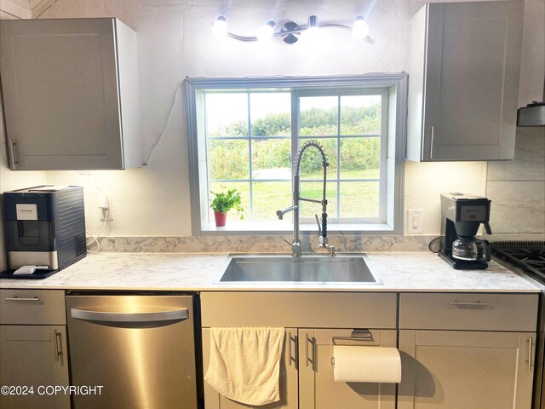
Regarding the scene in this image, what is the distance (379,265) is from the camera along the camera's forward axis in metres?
2.12

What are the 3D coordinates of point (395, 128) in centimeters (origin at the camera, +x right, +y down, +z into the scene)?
(68, -42, 227)

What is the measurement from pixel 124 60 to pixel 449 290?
6.28ft

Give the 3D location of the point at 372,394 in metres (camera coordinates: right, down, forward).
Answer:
(0.45, 0.86, 1.85)

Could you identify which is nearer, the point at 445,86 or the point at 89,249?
the point at 445,86

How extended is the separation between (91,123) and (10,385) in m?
1.33

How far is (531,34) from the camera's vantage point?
7.07 feet

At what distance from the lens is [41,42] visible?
201cm

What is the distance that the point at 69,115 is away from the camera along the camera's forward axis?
2053 millimetres

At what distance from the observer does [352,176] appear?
2518 millimetres

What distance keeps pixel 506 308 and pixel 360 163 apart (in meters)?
1.12

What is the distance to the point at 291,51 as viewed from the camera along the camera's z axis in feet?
7.34

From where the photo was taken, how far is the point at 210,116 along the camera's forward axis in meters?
2.52

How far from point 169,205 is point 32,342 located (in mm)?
950

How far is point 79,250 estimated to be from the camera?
2.29 metres

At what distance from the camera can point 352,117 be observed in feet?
8.08

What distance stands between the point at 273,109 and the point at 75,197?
4.06 ft

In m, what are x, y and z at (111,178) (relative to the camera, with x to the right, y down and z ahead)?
(-0.94, -0.15, 2.39)

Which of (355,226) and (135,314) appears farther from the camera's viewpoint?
(355,226)

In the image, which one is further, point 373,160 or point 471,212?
point 373,160

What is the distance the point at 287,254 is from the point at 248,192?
1.62ft
